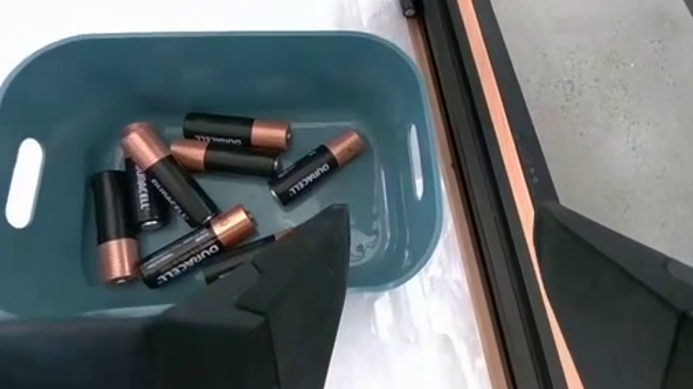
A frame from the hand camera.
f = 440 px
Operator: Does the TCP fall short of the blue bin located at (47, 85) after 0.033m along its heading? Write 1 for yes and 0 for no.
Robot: 1
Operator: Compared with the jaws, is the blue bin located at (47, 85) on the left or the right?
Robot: Left.
